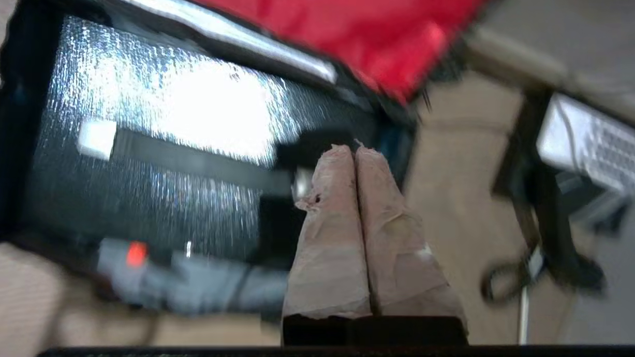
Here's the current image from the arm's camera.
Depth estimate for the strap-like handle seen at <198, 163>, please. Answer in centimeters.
Estimated at 28.3 cm.
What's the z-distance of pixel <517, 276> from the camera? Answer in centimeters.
The camera is 51.9 cm from pixel <517, 276>.
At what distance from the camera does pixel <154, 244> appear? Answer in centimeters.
About 28.9 cm from the camera.
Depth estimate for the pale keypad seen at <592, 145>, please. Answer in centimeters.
Roughly 46.6 cm from the viewpoint.
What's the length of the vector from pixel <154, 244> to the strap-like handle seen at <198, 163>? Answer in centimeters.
They're about 8.1 cm apart.
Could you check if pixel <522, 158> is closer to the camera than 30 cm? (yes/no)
No
